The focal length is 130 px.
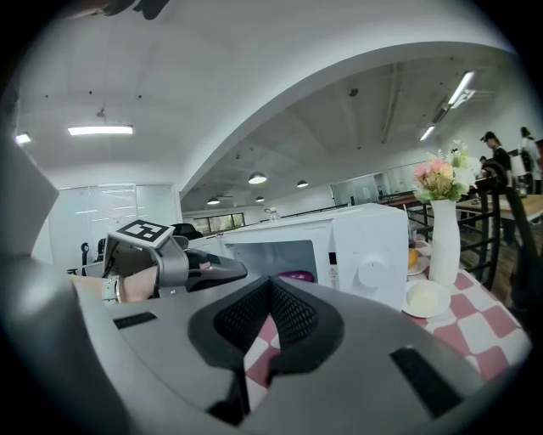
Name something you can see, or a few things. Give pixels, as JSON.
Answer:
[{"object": "plate", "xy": [417, 269]}]

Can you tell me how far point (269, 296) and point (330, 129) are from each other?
4.128m

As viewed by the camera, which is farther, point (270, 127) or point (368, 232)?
point (270, 127)

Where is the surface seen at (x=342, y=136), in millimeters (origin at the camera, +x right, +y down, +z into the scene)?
(2148, -2467, 3246)

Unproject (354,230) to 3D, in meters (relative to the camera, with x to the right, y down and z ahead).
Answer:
(0.104, 0.017, 0.145)

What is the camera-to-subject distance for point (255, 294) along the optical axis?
0.084 metres

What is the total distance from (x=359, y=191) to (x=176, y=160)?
610.8 cm

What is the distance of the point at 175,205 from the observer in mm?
2755

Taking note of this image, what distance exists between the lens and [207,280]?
134 mm

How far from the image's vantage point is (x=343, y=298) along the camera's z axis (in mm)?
66

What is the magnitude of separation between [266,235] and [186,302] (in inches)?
8.53

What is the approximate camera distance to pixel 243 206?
17.956 ft

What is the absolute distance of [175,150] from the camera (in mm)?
2626

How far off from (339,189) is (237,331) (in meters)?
5.560

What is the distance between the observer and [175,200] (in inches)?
108.27

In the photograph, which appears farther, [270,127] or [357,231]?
[270,127]

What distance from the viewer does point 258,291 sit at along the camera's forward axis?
0.288ft

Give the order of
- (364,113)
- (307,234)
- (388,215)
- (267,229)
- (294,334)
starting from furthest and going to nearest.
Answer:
(364,113) > (267,229) > (307,234) > (388,215) > (294,334)
